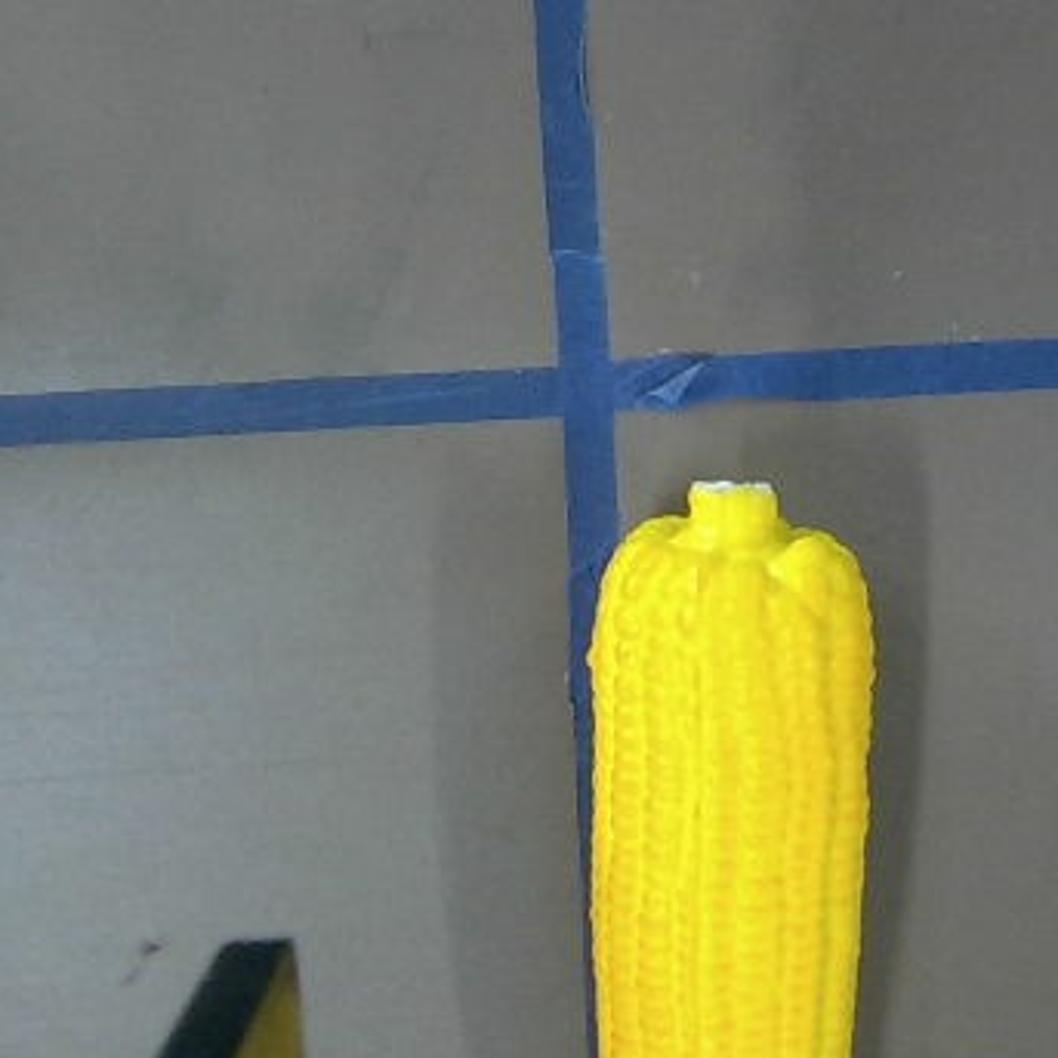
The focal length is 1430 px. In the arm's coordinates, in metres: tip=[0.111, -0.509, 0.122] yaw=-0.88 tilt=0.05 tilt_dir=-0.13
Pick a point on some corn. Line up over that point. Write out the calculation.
Corn: pixel (732, 643)
Going straight down, the gripper lands at: (679, 760)
Error right in the image ≈ 0.009 m
Error up in the image ≈ 0.020 m
Image right, in the arm's axes = (cos(yaw), sin(yaw)) = (cos(-0.88), sin(-0.88)) = (0.637, -0.771)
Image up, in the arm's axes = (-sin(yaw), cos(yaw)) = (0.771, 0.637)
Move = error right · image right + error up · image up = 0.009 · (0.637, -0.771) + 0.020 · (0.771, 0.637) = (0.021, 0.006) m
Target = tip + move = (0.111, -0.509) + (0.021, 0.006) = (0.132, -0.503) m
Distance to move = √(0.021² + 0.006²) = 0.022 m
Already lined up (within 0.02 m)? 0.022 ≥ 0.02, so no
